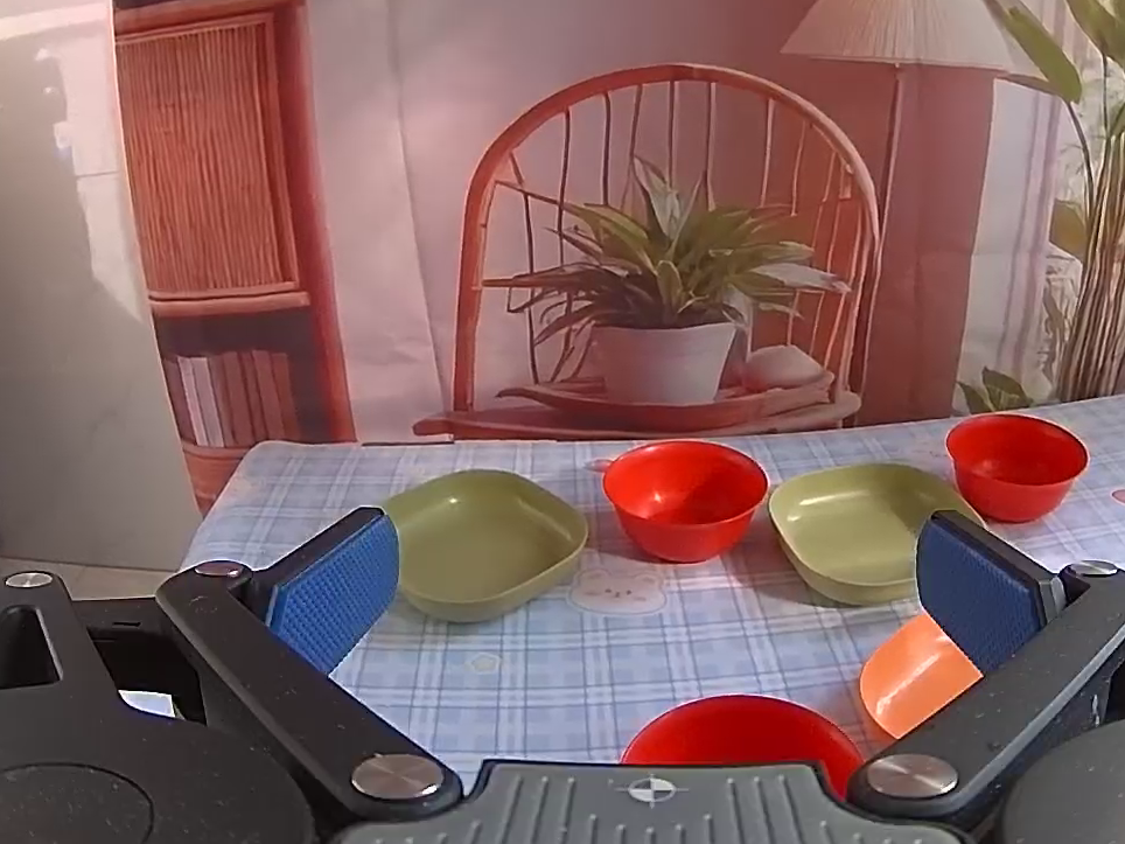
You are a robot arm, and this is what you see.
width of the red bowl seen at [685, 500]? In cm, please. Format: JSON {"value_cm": 11.1}
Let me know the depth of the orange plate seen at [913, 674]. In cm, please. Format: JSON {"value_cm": 48.8}
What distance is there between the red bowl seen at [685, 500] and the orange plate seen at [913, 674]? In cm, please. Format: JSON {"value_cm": 24.1}
